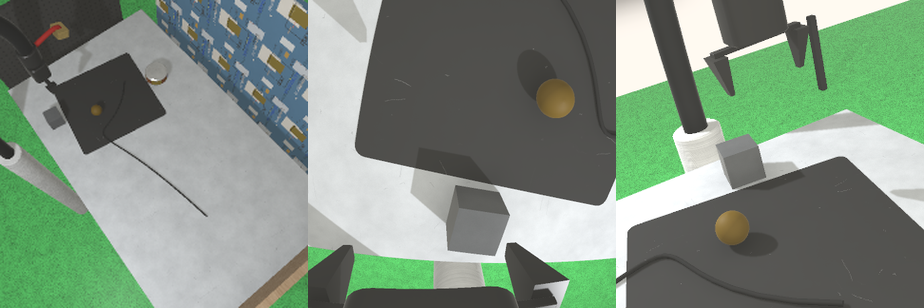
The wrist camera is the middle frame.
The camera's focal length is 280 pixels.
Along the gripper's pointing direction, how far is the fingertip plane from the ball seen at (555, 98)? 10.0 centimeters along the approach axis.
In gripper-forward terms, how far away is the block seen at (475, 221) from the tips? 9.1 centimeters ahead.
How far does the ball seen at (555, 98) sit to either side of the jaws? Probably 11.8 centimeters to the right.
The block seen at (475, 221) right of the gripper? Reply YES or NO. YES
